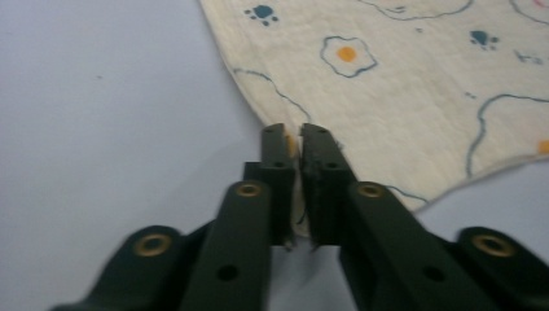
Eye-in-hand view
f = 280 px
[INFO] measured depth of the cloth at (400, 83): 0.132 m
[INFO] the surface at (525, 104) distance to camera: 0.130 m
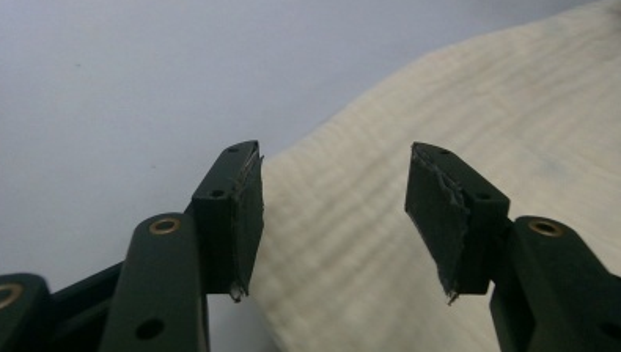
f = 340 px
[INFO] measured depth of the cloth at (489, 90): 0.194 m
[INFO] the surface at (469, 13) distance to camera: 0.250 m
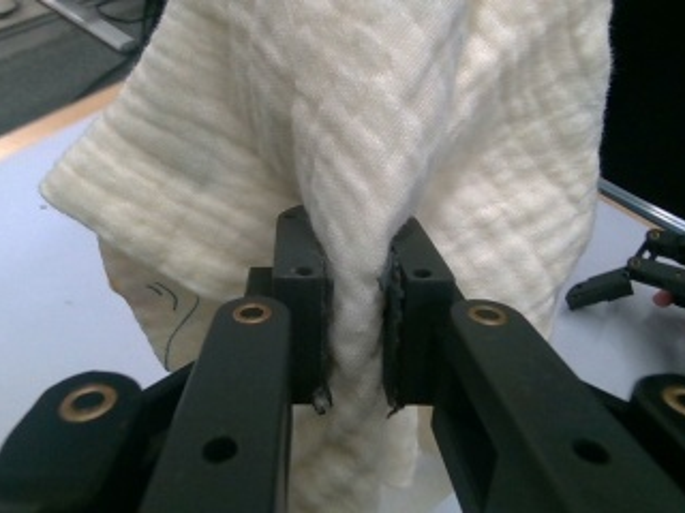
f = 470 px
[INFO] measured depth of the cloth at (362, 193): 0.091 m
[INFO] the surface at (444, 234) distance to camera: 0.133 m
